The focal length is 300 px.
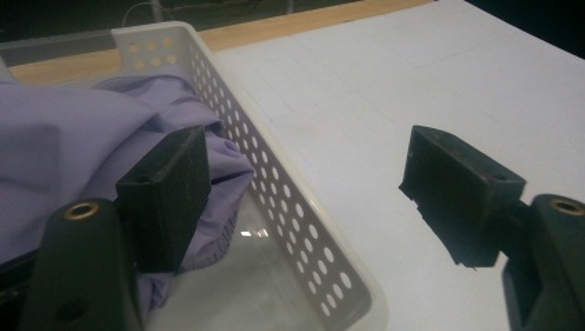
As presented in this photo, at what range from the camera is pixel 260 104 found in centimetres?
43.0

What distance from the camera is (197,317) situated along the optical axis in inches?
9.71

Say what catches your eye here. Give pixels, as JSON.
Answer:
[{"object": "cloth", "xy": [76, 138]}]

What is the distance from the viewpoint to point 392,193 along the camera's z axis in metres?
0.342
